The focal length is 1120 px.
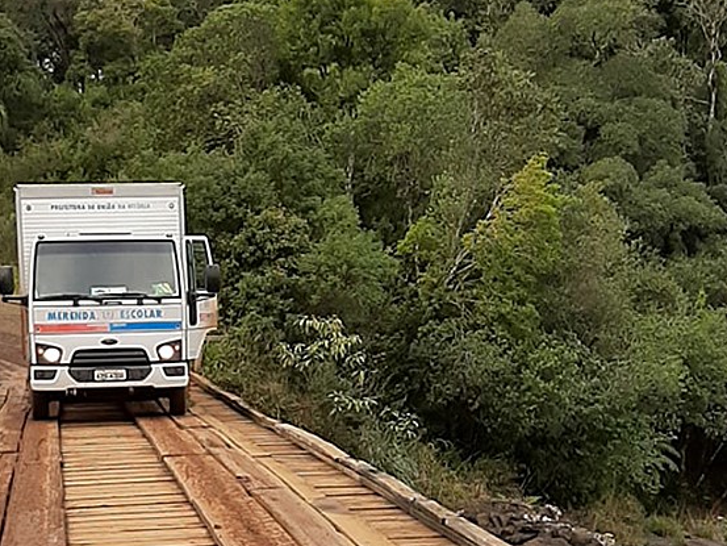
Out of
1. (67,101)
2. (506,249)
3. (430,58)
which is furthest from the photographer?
(67,101)

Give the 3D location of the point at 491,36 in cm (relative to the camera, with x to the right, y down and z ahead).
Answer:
(506, -939, 4442)

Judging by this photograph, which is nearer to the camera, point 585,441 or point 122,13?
point 585,441

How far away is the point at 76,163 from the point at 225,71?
11.3m

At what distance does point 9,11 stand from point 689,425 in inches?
1518

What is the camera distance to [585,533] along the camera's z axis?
14368mm

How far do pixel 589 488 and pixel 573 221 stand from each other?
629 centimetres

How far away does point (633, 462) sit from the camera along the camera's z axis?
25.4 meters

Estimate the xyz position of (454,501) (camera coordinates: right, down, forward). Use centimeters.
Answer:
(128, 323, 1586)

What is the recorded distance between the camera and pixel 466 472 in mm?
22509

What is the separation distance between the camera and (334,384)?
17.3 metres

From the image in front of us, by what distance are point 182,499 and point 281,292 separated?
41.6 ft

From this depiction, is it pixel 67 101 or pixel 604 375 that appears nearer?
pixel 604 375

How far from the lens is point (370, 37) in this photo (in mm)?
33701

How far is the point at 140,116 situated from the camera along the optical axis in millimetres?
35648

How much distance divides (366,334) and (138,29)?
3128 centimetres

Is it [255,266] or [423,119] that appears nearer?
[255,266]

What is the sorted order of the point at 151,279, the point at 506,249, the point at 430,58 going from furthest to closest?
1. the point at 430,58
2. the point at 506,249
3. the point at 151,279

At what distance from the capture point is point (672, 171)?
141 ft

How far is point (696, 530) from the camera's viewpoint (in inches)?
1065

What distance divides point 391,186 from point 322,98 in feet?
15.7

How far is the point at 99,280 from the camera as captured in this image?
12.0 meters

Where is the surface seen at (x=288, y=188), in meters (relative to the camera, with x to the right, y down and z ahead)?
(-1.58, -1.78, 23.55)
